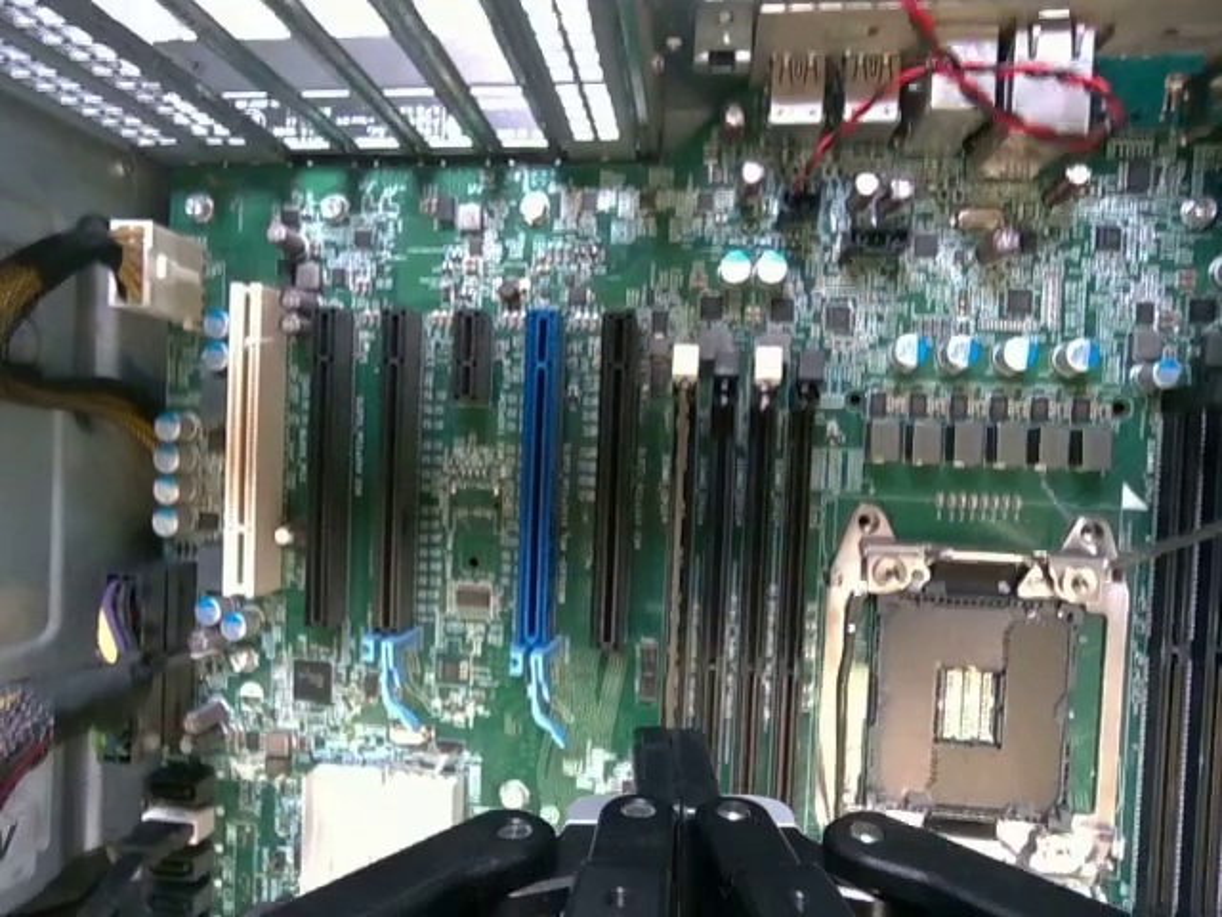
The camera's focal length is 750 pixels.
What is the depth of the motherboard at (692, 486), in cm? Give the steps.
Actual size ≈ 27.3 cm
Edge pixels: (159, 492), (1174, 481)
Size in pixels = √((1174 − 159)² + (492 − 481)²) = 1015 px
Depth = focal length × actual size / size in pixels = 750 × 27.3 / 1015 = 20.2 cm
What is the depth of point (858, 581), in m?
0.199
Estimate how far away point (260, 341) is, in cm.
20.3
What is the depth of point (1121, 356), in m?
0.192
